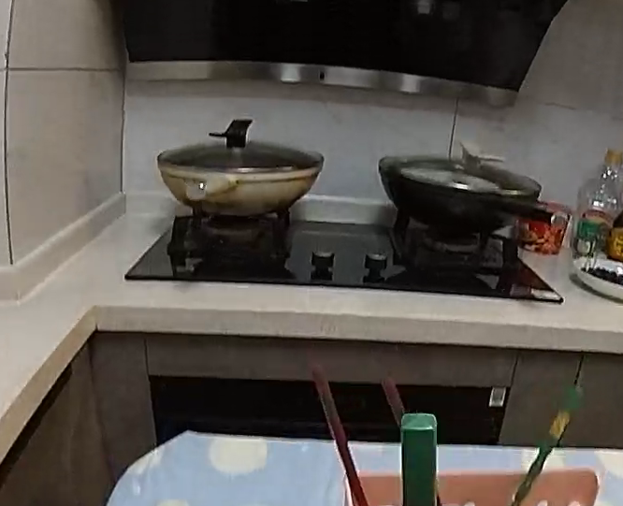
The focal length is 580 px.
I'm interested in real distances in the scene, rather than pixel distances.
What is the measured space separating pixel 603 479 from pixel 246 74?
108.0 cm

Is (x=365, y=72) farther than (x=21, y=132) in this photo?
Yes

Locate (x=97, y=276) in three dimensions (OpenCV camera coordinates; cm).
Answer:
(-36.8, 2.6, 94.3)

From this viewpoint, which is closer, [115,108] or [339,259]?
[339,259]

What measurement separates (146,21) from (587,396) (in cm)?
115.9

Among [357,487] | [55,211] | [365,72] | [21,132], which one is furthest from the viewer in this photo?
[365,72]

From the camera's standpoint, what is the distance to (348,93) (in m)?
1.322

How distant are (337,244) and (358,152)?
30.1cm

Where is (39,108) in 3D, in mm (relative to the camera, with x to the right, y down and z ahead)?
(-460, -259, 875)

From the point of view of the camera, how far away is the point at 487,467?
1.862 feet

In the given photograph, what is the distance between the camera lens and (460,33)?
3.779ft

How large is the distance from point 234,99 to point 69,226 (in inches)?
19.27

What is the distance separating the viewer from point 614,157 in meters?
1.265

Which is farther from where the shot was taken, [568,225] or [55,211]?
[568,225]

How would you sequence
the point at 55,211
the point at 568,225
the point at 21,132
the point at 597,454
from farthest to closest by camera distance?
1. the point at 568,225
2. the point at 55,211
3. the point at 21,132
4. the point at 597,454

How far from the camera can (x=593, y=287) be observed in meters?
1.006

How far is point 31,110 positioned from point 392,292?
0.676m

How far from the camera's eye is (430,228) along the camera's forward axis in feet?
3.594

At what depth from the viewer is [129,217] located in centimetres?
134.1

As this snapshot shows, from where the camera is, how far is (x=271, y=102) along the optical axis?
1.328 meters

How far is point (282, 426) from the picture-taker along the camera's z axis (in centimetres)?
90.9

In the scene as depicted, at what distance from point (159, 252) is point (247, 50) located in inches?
19.17

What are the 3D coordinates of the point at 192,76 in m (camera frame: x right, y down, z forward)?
(-0.280, -0.409, 1.263)
